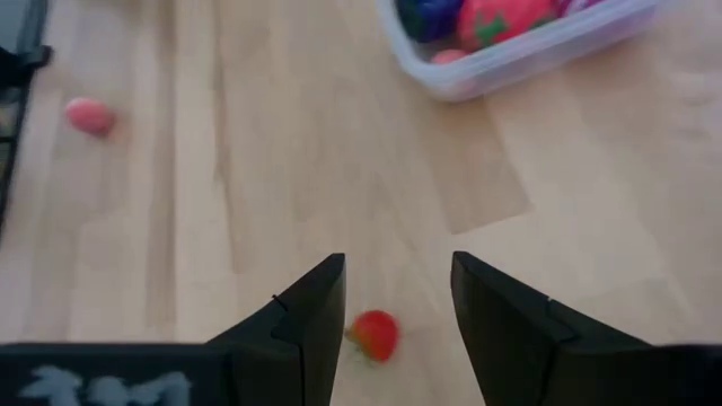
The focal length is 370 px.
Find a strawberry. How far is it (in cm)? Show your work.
Location: (372, 333)
Opposite edges: (357, 316), (394, 349)
Span in the image = sqrt((394 - 357)^2 + (349 - 316)^2) = 50 px
True span ≈ 2.6 cm
Depth = focal length * true span / span in the image = 370 * 2.6 / 50 = 19.2 cm
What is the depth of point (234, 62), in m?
0.317
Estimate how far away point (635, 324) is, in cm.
17.1
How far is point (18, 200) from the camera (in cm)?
33.6
